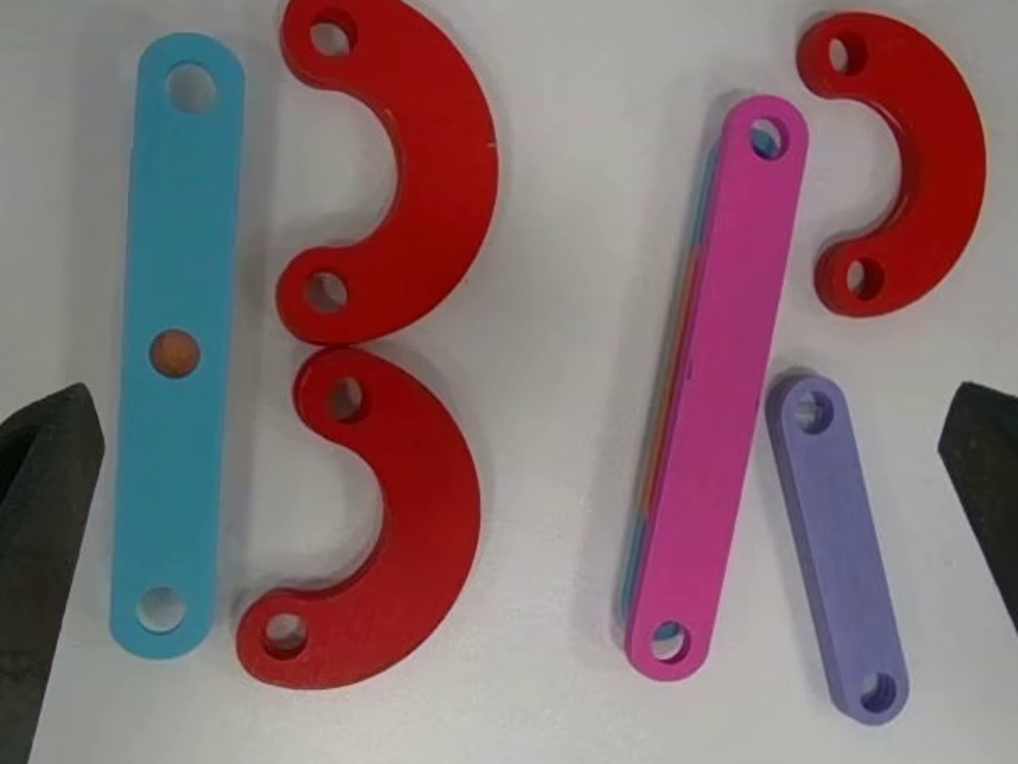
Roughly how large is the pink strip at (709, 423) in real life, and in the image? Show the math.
Actual span ~ 13.1 cm
Edge pixels: (662, 678), (771, 96)
Span in pixels = sqrt((771 - 662)**2 + (678 - 96)**2) = 592 px
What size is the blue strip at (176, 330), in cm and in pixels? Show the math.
Actual span ~ 12.0 cm
Edge pixels: (160, 658), (192, 34)
Span in pixels = sqrt((192 - 160)**2 + (658 - 34)**2) = 625 px
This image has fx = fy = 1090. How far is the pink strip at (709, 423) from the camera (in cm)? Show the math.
Depth = focal length * actual span / span in pixels = 1090 * 13.1 / 592 = 24.1 cm
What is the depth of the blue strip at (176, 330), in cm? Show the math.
Depth = focal length * actual span / span in pixels = 1090 * 12.0 / 625 = 20.9 cm
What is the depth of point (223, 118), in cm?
20.7
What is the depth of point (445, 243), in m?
0.225
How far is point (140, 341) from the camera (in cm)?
20.7
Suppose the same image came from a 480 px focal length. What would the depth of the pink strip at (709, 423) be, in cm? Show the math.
Depth = focal length * actual span / span in pixels = 480 * 13.1 / 592 = 10.6 cm
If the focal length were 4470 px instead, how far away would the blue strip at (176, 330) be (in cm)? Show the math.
Depth = focal length * actual span / span in pixels = 4470 * 12.0 / 625 = 85.8 cm
